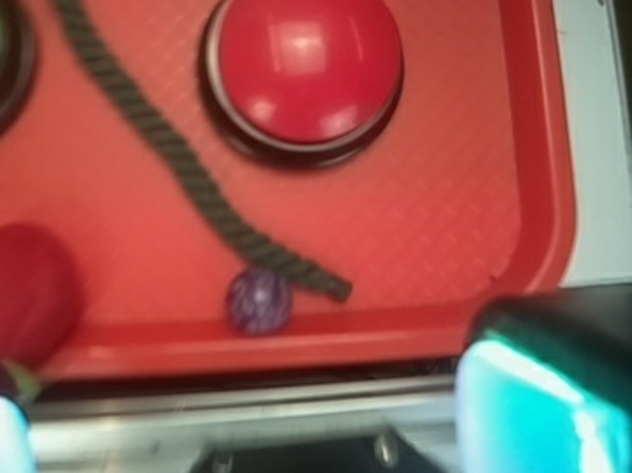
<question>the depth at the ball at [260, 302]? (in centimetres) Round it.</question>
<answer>~22 centimetres</answer>
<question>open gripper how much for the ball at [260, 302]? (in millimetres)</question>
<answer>~25 millimetres</answer>
